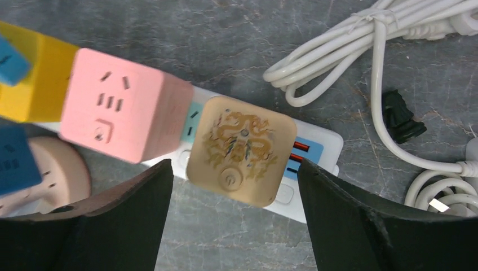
If you compare the socket strip near <319, 142> and the black plug near <405, 129>, the one nearest the gripper jaws is the socket strip.
The gripper's remaining advance to be level with the chunky yellow plastic plug block near <32, 100> is 3.5 cm.
For the fingers to line up with the chunky yellow plastic plug block near <32, 100>, the hand should shift 13.2 cm left.
Along where the gripper points, the separation between its tips and the pink cube near <128, 100> is 2.8 cm.
The left/right displacement of the pink cube near <128, 100> relative to the tool tip is 6.4 cm left.
